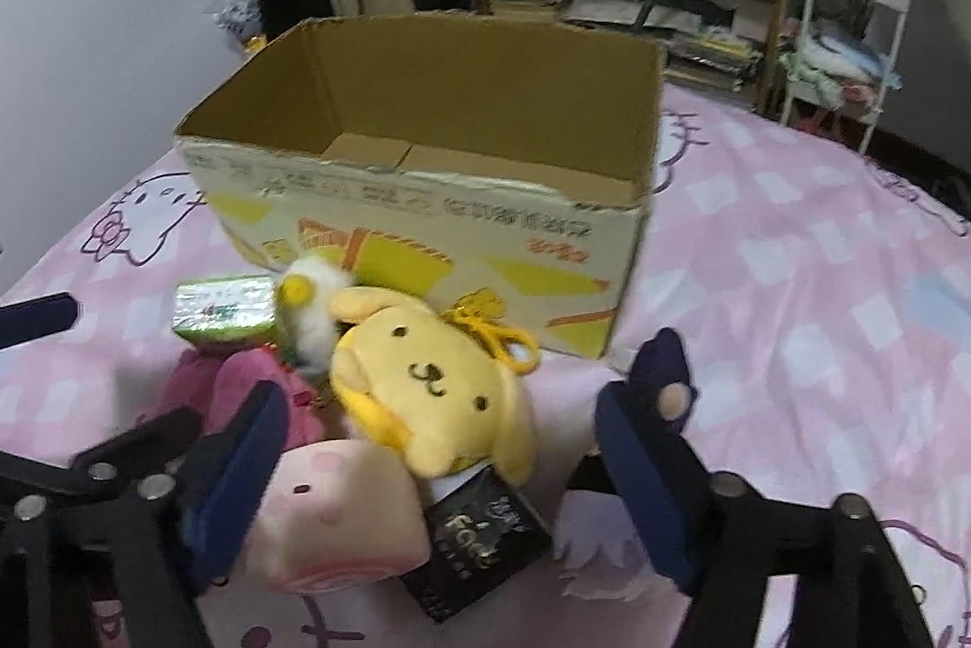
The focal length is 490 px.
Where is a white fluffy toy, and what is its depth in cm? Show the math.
Pixel: (307, 289)
Opposite edges: (295, 358), (323, 259)
Size in pixels = sqrt((323 - 295)**2 + (358 - 259)**2) = 103 px
True size ~ 5.3 cm
Depth = focal length * true size / size in pixels = 490 * 5.3 / 103 = 25.2 cm
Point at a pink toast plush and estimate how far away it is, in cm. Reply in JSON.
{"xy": [337, 519], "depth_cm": 15.3}
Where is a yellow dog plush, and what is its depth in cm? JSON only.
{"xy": [420, 388], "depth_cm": 19.8}
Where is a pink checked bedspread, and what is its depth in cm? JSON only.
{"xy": [820, 271], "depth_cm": 24.5}
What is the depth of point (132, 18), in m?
0.90
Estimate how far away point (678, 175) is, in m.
0.33
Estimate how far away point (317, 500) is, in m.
0.16
